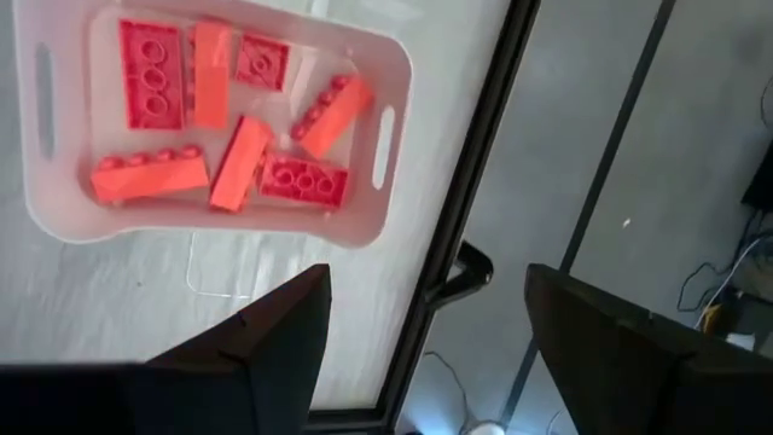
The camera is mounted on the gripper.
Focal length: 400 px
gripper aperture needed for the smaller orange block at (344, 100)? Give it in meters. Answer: About 0.029 m
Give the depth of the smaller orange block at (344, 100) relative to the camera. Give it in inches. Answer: About 11.4 in
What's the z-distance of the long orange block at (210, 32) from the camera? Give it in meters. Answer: About 0.233 m
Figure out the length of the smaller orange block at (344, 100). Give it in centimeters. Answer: About 6.6 cm
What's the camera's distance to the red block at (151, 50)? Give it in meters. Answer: About 0.238 m
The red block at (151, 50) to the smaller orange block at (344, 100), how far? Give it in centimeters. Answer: About 12.5 cm
